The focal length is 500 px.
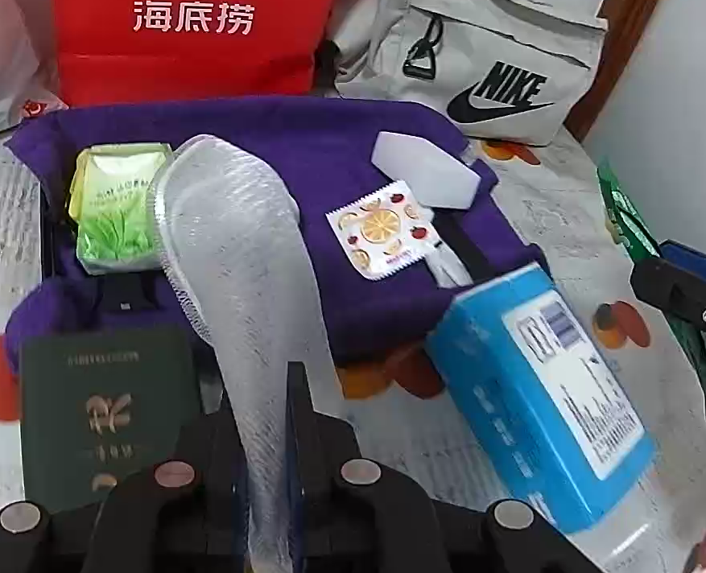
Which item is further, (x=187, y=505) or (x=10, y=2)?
(x=10, y=2)

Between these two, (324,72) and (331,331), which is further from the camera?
(324,72)

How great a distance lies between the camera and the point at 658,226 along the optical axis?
0.653 m

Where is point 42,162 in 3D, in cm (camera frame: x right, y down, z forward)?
(-19.8, -7.9, 26.5)

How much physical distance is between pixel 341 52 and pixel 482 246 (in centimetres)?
22.1

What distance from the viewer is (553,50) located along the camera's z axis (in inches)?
18.43

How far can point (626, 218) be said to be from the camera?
7.23 inches

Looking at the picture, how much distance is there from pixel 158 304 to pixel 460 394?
18.9 centimetres

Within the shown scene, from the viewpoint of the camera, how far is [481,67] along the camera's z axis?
1.437 feet

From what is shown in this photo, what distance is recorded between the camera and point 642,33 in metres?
0.588

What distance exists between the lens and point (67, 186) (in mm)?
277

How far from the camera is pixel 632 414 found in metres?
0.274

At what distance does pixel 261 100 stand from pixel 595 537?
1.352 ft

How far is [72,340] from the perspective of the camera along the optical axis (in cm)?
18.5

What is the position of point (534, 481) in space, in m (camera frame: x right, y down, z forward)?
(0.108, 0.112, 0.257)

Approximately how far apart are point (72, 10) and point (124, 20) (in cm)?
4.3

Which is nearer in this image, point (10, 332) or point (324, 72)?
point (10, 332)
